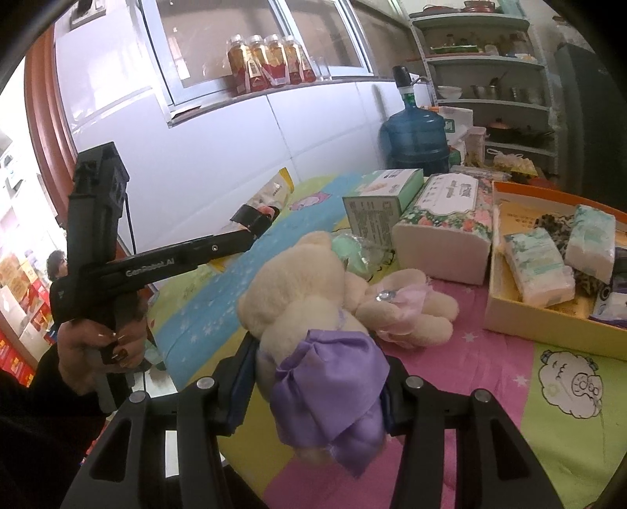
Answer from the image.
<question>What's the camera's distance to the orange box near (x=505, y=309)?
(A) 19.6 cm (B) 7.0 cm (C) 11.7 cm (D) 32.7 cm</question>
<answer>C</answer>
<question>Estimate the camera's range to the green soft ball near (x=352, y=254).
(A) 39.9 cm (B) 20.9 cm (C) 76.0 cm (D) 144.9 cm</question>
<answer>B</answer>
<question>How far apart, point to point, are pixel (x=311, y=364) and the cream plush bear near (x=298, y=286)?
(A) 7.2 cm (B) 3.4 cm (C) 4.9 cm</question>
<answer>B</answer>
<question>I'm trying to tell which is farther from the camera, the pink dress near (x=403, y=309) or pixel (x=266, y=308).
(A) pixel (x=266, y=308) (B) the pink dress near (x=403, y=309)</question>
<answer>B</answer>
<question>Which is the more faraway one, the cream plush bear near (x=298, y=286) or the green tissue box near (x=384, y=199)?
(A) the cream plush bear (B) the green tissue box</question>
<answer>B</answer>
